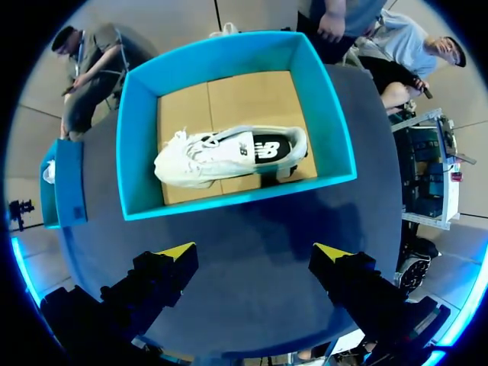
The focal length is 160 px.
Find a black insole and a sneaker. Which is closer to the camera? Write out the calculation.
Black insole: at (271, 148), depth ~ 28.9 cm
Sneaker: at (194, 160), depth ~ 24.9 cm
Comparison: 24.9 < 28.9
Closer: sneaker
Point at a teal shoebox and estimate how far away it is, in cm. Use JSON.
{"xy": [219, 57], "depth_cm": 24.9}
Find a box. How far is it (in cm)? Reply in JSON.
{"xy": [256, 98], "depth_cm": 33.2}
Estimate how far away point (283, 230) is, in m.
0.343
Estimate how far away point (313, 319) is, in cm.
35.2
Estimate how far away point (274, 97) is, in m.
0.333
